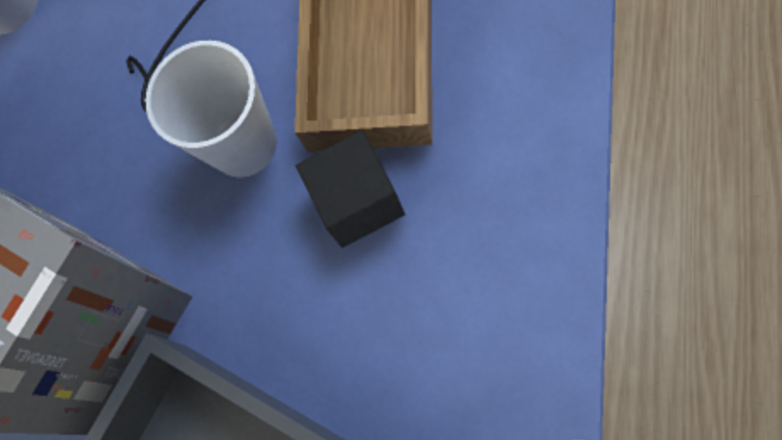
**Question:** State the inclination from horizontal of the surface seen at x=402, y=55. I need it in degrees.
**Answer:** roughly 0 deg

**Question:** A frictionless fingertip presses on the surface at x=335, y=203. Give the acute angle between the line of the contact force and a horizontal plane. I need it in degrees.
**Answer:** roughly 90 deg

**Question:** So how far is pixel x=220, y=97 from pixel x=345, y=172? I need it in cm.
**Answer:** roughly 11 cm

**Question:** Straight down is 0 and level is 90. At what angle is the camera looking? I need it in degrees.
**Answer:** roughly 19 deg

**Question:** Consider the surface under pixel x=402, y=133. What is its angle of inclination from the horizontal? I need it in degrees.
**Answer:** roughly 88 deg

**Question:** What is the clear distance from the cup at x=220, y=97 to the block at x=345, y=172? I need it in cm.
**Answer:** roughly 3 cm

